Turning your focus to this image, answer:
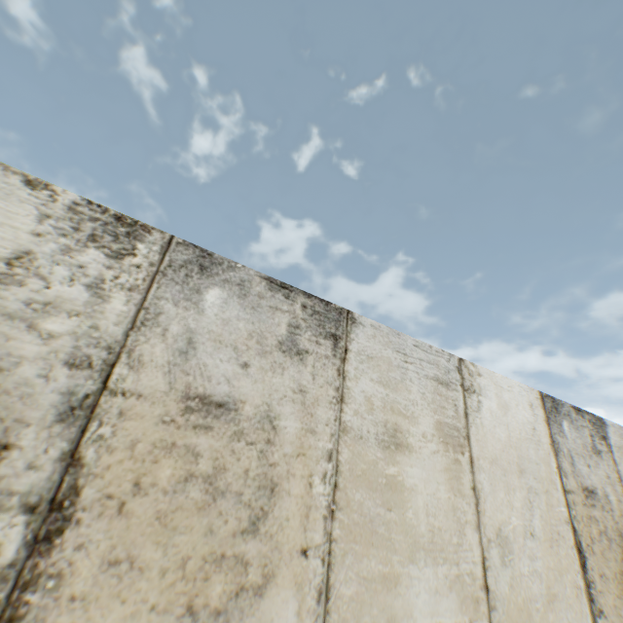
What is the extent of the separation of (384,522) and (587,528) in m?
2.35

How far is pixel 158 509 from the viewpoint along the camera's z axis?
4.24ft

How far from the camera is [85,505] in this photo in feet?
3.89

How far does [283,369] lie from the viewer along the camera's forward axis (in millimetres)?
1819

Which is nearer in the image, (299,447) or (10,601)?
(10,601)

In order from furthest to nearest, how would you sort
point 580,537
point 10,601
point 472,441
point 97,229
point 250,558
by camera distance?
point 580,537 > point 472,441 > point 97,229 > point 250,558 > point 10,601

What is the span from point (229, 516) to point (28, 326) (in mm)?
1187

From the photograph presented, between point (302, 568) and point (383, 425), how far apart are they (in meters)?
0.89

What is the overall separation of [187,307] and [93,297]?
1.36 ft

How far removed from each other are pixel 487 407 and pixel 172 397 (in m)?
2.50

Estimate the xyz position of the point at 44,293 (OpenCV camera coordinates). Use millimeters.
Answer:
(-1172, -79, 1366)

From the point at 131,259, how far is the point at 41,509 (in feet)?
3.60

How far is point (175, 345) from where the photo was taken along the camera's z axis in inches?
61.6

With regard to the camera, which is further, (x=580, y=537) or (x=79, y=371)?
(x=580, y=537)

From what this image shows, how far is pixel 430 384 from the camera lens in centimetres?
241

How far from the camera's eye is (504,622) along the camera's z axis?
6.40 feet

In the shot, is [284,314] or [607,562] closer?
[284,314]

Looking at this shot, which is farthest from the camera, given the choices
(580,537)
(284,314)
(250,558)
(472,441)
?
(580,537)

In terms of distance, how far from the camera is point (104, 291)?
1.49m

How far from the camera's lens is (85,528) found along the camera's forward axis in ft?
3.82

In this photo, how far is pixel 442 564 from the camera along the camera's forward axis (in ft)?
6.17

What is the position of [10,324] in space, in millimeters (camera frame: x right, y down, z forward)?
(-1227, 54, 1269)

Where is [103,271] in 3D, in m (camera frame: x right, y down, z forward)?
(-1.02, -0.20, 1.52)
